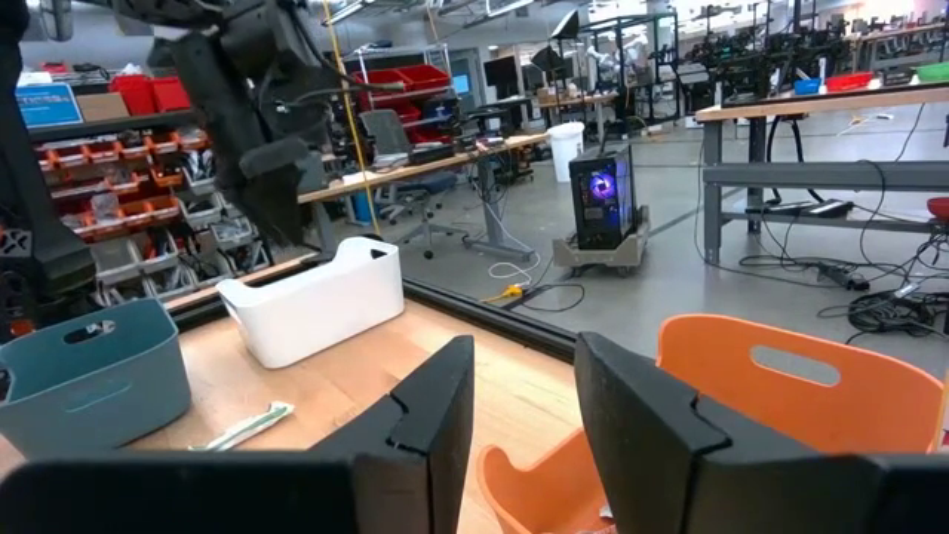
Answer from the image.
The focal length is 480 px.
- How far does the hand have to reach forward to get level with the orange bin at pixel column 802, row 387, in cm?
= 14.1
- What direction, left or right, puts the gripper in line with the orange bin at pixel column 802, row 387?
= right
